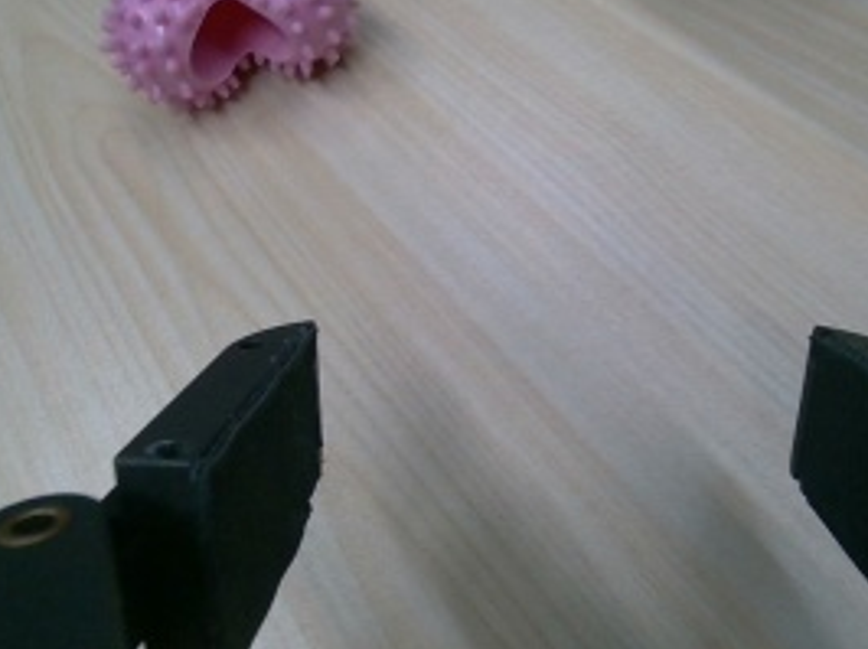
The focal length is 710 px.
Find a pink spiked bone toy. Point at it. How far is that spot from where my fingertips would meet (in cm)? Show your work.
Where the fingertips would meet: pixel (544, 354), depth ≈ 11.2 cm
Pink spiked bone toy: pixel (236, 1), depth ≈ 16.6 cm
Ahead = object depth − fingertip depth = 16.6 − 11.2 = 5.4 cm
Right of the fingertips ≈ -6.8 cm
Down from the fingertips ≈ -8.0 cm
Total distance = √(ahead² + right² + down²) = √(5.4² + (-6.8)² + (-8.0)²) = 11.8 cm
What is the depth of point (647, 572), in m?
0.117
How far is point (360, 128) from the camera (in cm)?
17.0
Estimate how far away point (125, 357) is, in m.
0.148
